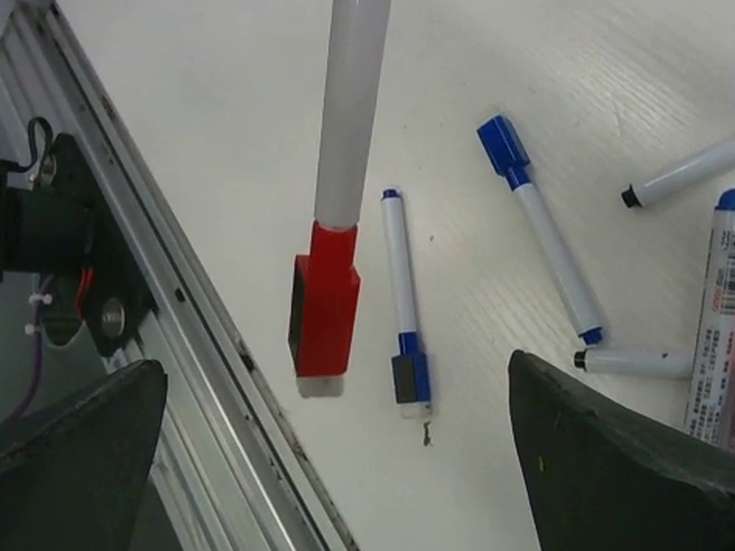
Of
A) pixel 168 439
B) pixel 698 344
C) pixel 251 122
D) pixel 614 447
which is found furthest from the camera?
pixel 168 439

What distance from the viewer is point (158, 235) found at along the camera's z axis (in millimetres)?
433

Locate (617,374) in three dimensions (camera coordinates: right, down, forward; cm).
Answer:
(9.6, 3.8, 23.6)

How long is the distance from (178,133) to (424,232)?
0.22 m

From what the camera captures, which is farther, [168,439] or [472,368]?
[168,439]

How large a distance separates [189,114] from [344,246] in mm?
332

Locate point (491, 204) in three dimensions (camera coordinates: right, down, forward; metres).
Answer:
(0.055, -0.032, 0.277)

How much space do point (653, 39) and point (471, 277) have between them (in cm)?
11.9

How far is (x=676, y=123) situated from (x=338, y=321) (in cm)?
16.9

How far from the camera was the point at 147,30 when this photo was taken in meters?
0.46

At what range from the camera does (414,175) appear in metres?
0.30

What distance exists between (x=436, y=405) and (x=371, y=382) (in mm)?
39

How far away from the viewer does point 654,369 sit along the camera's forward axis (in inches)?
8.78

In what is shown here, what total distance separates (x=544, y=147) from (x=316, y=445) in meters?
0.19

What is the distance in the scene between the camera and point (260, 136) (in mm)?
374

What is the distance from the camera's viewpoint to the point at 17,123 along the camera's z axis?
573 mm

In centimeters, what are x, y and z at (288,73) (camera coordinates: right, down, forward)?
(-4.6, -11.8, 36.3)

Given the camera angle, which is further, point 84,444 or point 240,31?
point 240,31

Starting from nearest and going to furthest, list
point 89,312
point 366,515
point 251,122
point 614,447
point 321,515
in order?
point 614,447, point 366,515, point 321,515, point 251,122, point 89,312

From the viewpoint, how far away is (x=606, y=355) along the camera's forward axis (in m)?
0.23

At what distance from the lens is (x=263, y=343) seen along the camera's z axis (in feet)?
1.18

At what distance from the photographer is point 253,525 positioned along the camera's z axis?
35.4 cm

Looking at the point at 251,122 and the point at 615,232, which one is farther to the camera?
the point at 251,122
